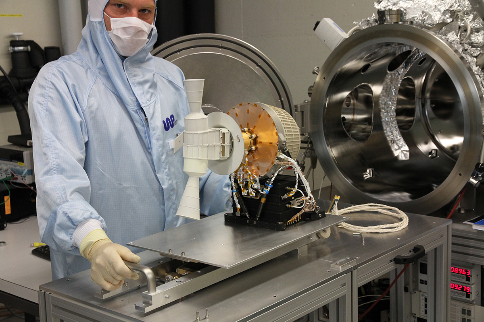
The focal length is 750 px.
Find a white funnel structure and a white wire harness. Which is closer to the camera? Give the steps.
White funnel structure: at (193, 149), depth ≈ 213.4 cm
White wire harness: at (373, 209), depth ≈ 275.2 cm
Comparison: 213.4 < 275.2
Answer: white funnel structure
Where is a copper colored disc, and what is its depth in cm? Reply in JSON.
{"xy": [263, 133], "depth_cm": 225.7}
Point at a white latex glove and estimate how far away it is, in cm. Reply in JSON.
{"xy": [108, 260], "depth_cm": 196.3}
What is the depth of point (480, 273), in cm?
269.3
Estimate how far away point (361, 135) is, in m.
3.206
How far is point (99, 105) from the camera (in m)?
2.447
